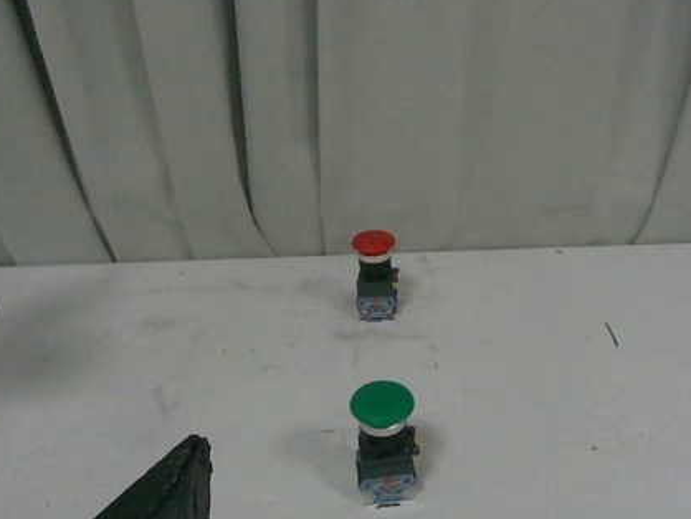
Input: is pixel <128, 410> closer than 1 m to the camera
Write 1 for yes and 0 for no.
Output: 1
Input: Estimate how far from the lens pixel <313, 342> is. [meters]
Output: Looks like 0.570 m.
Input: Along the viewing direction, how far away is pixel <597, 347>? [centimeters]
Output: About 53.2 cm.
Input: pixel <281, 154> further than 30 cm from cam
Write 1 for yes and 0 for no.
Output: 1
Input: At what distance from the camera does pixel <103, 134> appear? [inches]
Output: Its depth is about 25.1 in.
